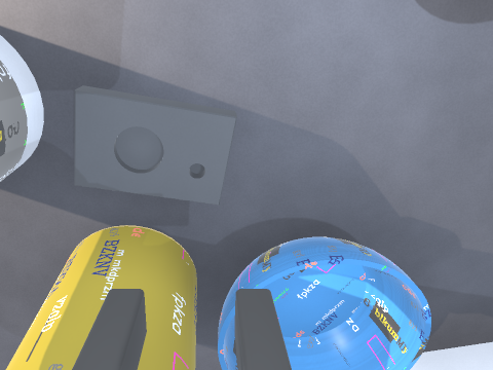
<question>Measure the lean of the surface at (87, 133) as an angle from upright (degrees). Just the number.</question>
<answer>90</answer>
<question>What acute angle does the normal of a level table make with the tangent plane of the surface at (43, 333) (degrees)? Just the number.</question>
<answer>1</answer>
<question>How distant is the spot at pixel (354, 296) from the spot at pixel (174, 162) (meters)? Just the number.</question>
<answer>0.12</answer>
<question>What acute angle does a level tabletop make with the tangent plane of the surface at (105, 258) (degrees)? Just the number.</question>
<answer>90</answer>
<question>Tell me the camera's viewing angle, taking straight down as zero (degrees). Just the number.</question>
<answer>26</answer>
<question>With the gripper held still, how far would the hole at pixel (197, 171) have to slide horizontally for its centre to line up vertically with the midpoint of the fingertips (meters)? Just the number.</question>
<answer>0.02</answer>
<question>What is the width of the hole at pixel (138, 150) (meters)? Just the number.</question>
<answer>0.02</answer>
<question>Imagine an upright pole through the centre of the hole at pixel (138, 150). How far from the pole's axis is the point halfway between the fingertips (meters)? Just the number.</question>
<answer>0.04</answer>
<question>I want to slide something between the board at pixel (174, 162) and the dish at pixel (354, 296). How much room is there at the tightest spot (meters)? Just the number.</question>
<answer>0.03</answer>
